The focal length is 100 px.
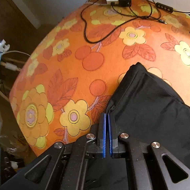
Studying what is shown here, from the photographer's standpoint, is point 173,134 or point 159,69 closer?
point 173,134

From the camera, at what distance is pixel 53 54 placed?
0.244 metres

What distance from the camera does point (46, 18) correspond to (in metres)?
0.790

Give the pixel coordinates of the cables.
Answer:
(84, 30)

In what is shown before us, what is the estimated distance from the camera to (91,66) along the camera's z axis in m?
0.193

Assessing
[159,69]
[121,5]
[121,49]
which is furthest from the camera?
[121,5]

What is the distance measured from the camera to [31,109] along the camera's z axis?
0.740 ft

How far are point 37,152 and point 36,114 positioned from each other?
0.317ft

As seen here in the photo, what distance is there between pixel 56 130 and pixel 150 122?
17.2 cm

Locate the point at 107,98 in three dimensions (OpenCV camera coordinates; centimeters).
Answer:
(2.1, 0.5, 16.9)

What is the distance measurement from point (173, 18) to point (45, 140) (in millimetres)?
446

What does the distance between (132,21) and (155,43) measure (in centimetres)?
9.1

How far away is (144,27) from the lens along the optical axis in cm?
17.7

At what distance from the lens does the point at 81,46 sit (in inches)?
8.60

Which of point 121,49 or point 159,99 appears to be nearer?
point 159,99

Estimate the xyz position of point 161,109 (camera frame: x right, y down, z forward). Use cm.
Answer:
(10.3, 2.3, 13.5)

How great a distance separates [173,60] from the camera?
142 millimetres

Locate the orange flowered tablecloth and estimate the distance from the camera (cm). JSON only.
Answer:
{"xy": [87, 68], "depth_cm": 19.6}

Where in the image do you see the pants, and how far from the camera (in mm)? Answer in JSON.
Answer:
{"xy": [162, 114], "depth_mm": 132}

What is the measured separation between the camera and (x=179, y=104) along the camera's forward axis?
0.126 m
